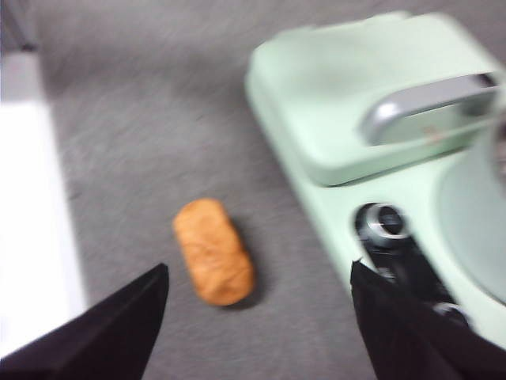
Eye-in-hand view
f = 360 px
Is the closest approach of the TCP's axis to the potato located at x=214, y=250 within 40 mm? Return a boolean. False
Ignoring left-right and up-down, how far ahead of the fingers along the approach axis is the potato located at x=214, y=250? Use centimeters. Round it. 15 cm.
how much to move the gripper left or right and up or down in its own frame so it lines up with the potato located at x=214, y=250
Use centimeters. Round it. 4 cm left, 8 cm down.
